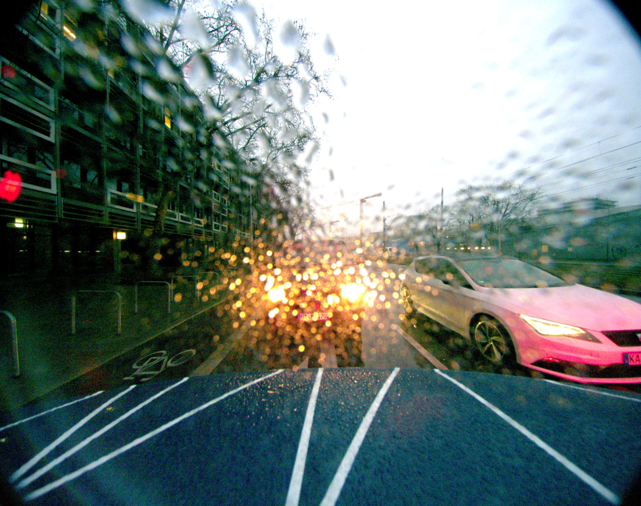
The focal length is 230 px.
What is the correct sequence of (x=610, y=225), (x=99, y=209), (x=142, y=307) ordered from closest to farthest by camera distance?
(x=142, y=307)
(x=99, y=209)
(x=610, y=225)

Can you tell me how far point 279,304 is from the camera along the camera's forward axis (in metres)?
3.88

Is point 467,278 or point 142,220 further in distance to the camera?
point 142,220

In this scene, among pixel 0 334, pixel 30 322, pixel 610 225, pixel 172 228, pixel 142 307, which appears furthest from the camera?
pixel 610 225

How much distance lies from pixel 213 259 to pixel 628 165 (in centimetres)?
3770

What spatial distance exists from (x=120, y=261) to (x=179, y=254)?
273 inches

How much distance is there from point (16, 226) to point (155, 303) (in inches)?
566

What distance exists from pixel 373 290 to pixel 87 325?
346 inches

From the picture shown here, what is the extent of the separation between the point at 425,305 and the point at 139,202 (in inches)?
783

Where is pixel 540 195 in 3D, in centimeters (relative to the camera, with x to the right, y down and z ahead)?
(5437, -1489, 5603)

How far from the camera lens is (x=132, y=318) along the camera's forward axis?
18.8 ft

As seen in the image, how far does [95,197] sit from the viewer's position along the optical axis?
554 inches

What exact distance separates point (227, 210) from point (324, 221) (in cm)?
3318

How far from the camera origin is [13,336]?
461cm

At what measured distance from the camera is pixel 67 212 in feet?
40.9

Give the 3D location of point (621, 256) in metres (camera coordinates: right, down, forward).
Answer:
(40.84, 0.19, 30.69)

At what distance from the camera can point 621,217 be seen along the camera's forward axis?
30744 mm

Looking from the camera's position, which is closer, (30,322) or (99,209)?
(30,322)

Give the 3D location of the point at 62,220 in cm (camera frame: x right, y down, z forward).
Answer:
(-1300, -177, 1128)

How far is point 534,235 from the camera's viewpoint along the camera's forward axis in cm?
4362

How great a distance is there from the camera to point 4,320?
5.64m

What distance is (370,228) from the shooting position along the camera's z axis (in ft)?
141
